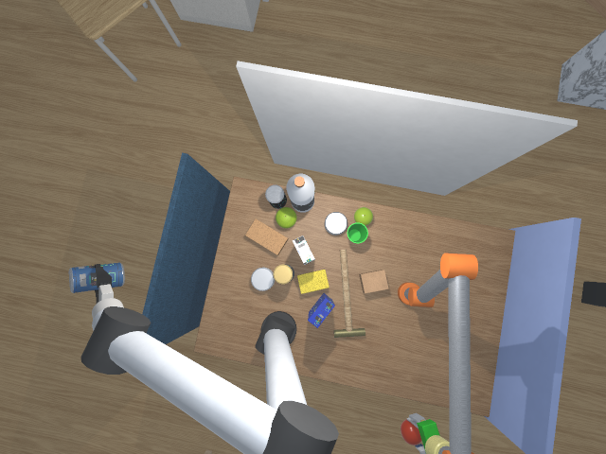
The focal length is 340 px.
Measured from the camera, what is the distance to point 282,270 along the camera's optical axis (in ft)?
3.788

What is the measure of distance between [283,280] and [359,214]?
358 millimetres

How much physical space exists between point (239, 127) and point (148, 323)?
5.734 feet

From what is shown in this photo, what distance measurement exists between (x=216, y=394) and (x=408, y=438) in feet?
2.648

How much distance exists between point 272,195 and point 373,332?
61.2 cm

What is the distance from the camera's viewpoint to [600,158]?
84.96 inches

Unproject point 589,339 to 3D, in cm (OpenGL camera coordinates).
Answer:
(170.5, -66.8, -204.4)

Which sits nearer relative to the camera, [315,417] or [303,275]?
[315,417]

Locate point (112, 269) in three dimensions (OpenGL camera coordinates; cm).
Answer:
(-51.1, -11.3, -92.0)

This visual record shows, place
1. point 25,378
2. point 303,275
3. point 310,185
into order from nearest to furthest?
point 310,185 → point 303,275 → point 25,378

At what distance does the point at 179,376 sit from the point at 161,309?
0.673 meters

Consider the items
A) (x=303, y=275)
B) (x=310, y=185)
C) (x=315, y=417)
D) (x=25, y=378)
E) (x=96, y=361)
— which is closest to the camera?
(x=315, y=417)

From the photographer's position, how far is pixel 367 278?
3.981 ft

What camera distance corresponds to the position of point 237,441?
1.682 feet

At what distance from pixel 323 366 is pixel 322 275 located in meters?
0.328

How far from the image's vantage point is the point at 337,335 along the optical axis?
1219mm

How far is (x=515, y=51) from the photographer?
7.387 ft

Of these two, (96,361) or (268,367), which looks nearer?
(96,361)

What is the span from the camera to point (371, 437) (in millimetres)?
2023

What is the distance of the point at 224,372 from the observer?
2090 mm

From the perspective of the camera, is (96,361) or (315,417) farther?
(96,361)

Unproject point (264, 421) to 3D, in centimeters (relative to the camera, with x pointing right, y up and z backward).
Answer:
(-5.7, -29.1, -51.3)

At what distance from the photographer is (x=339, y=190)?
7.182 ft
